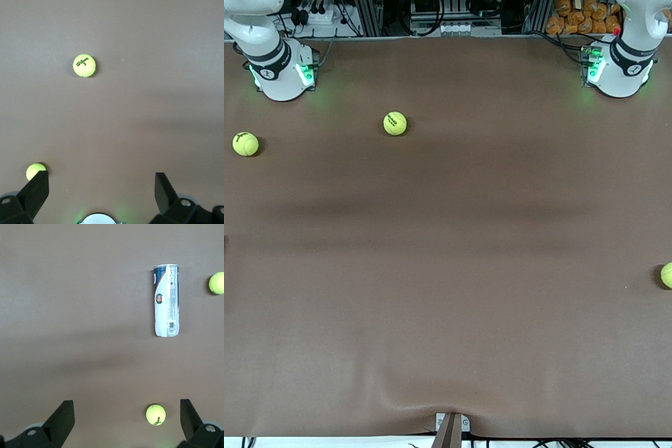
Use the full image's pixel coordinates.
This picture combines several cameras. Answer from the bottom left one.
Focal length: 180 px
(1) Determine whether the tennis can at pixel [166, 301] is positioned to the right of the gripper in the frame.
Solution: Yes.
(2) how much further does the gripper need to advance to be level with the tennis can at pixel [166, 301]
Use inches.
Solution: 15.0 inches.
